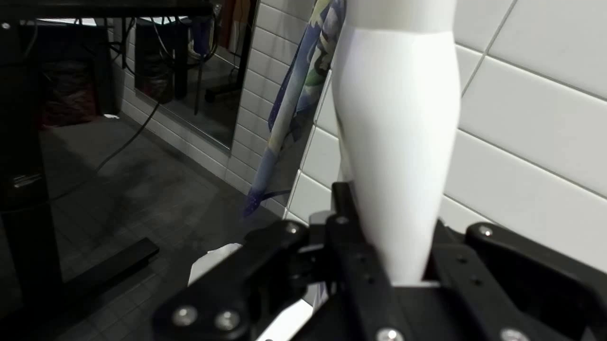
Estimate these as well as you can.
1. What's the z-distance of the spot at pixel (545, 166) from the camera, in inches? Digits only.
12.9
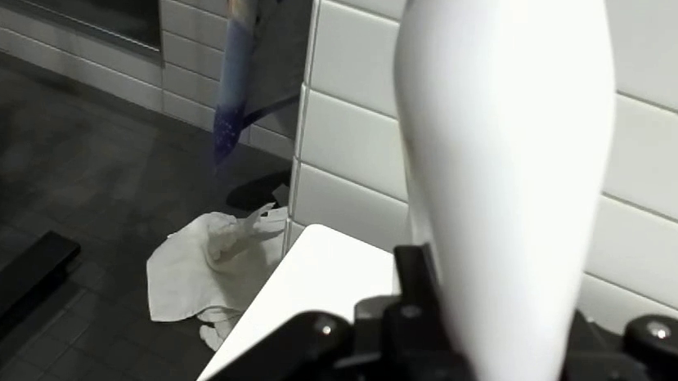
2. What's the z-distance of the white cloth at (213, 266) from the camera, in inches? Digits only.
41.5
